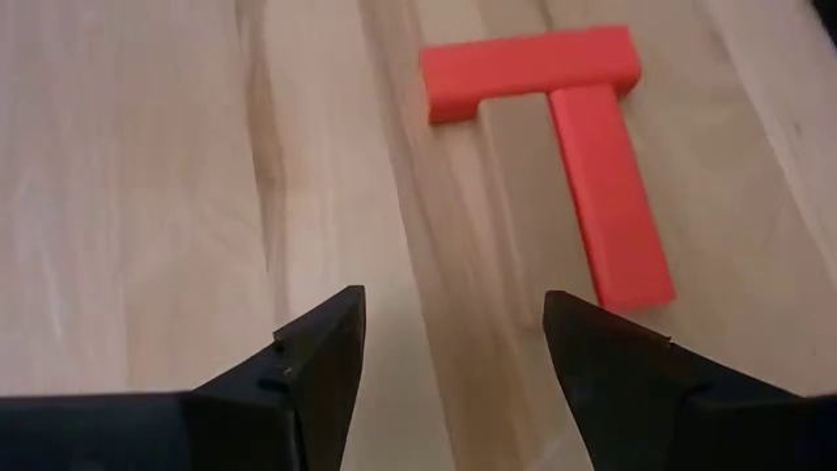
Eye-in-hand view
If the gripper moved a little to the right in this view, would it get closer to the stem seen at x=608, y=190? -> yes
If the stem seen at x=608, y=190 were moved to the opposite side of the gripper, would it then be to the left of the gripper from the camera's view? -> yes
